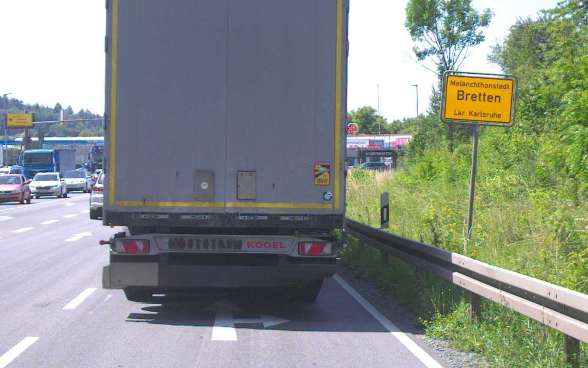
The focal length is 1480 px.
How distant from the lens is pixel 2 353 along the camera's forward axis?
41.6 ft

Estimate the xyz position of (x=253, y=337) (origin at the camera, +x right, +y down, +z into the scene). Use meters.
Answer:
(-0.39, 1.50, 14.60)

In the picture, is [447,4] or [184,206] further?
[447,4]

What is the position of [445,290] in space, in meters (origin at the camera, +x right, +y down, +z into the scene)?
(1.59, 1.11, 15.55)

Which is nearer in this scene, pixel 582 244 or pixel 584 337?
pixel 584 337

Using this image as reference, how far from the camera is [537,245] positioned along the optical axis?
23.6 m

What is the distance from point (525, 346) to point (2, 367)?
409cm

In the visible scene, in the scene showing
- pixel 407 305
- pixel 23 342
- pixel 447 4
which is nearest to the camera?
pixel 23 342

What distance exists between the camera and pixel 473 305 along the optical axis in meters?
15.0

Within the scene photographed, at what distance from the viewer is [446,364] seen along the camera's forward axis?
41.0 ft

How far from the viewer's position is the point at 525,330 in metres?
11.7

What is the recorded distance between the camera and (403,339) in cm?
1443

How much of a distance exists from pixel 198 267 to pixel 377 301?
3617 mm

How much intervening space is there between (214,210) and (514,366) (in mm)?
4855

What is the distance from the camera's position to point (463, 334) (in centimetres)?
1437

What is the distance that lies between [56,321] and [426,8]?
46.3 metres

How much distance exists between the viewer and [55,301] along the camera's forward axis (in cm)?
1776

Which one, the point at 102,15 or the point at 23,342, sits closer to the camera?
the point at 23,342

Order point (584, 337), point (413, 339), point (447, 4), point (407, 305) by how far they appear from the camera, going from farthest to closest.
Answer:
point (447, 4), point (407, 305), point (413, 339), point (584, 337)

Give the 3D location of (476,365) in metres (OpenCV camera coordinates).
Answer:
(1.54, 1.51, 12.48)

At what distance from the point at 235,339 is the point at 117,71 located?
9.58 ft

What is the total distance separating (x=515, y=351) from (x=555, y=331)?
2.73 ft

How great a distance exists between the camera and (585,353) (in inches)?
407
